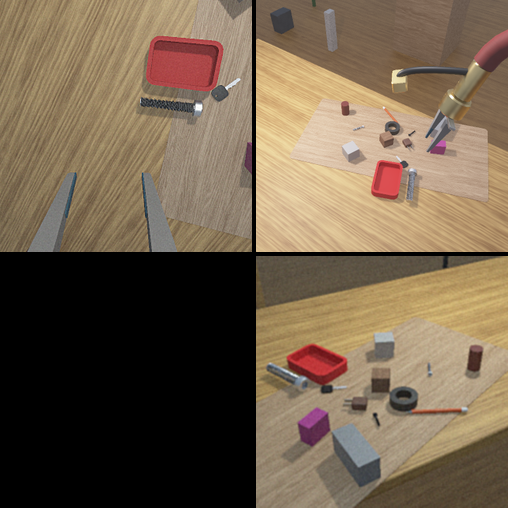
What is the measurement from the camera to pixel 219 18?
1.163 feet

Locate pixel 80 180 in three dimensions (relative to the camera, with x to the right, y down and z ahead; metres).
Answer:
(-0.101, 0.120, 0.484)

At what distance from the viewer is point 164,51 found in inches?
14.97

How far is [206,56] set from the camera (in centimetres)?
37.1

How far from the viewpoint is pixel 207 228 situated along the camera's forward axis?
18.16 inches

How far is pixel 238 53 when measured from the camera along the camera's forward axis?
1.194 feet

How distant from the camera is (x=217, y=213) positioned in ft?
1.46

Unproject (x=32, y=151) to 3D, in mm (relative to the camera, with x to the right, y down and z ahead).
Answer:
(-211, 56, 486)

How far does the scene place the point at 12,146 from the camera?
0.49 metres

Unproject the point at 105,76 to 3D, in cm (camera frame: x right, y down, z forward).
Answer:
(-4.2, -9.8, 41.5)

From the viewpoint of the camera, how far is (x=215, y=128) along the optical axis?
0.40 meters

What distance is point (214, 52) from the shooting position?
367mm

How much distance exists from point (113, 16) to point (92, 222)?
0.44 meters
